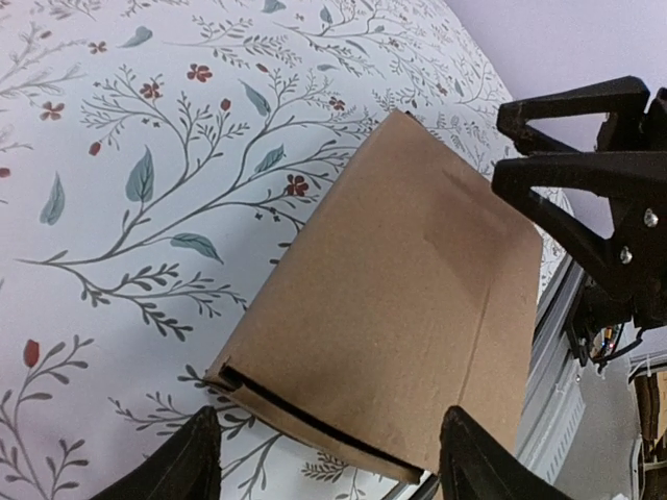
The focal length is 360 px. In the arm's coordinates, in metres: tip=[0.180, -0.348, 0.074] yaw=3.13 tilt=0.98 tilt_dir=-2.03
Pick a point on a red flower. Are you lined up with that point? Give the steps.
Red flower: at (297, 186)
Where the gripper would land, going straight down: (298, 423)
Gap right in the picture ≈ 0.021 m
Gap up in the picture ≈ 0.125 m
Picture right, in the arm's axes = (cos(yaw), sin(yaw)) = (cos(3.13), sin(3.13)) = (-1.000, 0.012)
Picture up, in the arm's axes = (-sin(yaw), cos(yaw)) = (-0.012, -1.000)
Move = gap right × picture right + gap up × picture up = 0.021 × (-1.000, 0.012) + 0.125 × (-0.012, -1.000) = (-0.023, -0.125) m
Goal = tip + move = (0.180, -0.348) + (-0.023, -0.125) = (0.157, -0.473) m
Distance to move = √((-0.023)² + (-0.125)²) = 0.127 m
Lined up (within 0.02 m)? 0.127 ≥ 0.02, so no
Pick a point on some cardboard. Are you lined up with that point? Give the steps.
Cardboard: at (392, 317)
Where the gripper would land, going straight down: (298, 423)
Gap right in the picture ≈ 0.037 m
Gap up in the picture ≈ 0.039 m
Picture right, in the arm's axes = (cos(yaw), sin(yaw)) = (cos(3.13), sin(3.13)) = (-1.000, 0.012)
Picture up, in the arm's axes = (-sin(yaw), cos(yaw)) = (-0.012, -1.000)
Move = gap right × picture right + gap up × picture up = 0.037 × (-1.000, 0.012) + 0.039 × (-0.012, -1.000) = (-0.037, -0.039) m
Goal = tip + move = (0.180, -0.348) + (-0.037, -0.039) = (0.143, -0.387) m
Distance to move = √((-0.037)² + (-0.039)²) = 0.054 m
Lined up (within 0.02 m)? 0.054 ≥ 0.02, so no
